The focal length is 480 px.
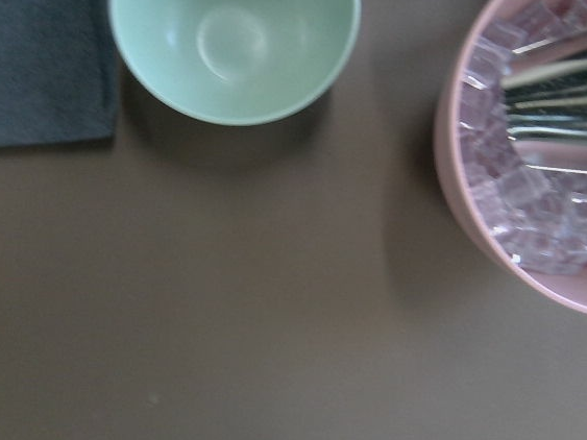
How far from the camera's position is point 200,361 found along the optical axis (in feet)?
1.020

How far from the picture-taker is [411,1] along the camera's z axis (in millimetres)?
326

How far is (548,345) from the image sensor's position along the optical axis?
0.332m

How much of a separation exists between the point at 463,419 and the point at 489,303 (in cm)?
8.0

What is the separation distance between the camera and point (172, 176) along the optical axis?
31.0cm

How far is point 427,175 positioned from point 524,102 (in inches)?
3.40

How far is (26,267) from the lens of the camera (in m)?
0.302

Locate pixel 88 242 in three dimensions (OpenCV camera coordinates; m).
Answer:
(-0.128, 0.014, 0.305)

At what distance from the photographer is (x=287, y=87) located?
0.291 metres

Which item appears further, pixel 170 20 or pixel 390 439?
pixel 390 439

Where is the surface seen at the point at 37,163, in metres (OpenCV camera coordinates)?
(-0.159, -0.035, 0.302)

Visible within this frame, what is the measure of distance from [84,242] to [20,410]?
0.108 metres

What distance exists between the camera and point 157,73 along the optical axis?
0.881 ft

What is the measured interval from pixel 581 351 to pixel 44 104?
390mm

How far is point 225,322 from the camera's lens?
0.312 metres

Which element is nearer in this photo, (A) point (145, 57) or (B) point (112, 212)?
(A) point (145, 57)

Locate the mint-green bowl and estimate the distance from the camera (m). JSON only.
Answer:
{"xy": [233, 35], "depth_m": 0.303}
